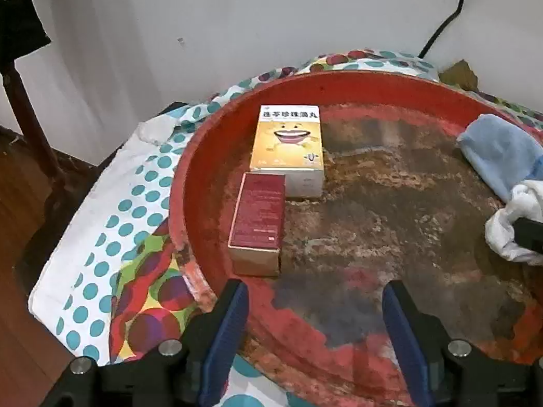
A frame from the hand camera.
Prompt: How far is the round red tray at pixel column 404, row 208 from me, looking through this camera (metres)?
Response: Somewhere near 0.232 metres.

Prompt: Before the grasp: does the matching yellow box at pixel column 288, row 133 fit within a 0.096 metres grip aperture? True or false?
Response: true

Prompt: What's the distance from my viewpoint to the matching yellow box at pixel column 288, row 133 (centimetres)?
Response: That's 24.0 centimetres.

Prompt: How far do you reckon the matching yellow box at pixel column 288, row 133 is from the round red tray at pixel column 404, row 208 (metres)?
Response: Just about 0.104 metres.

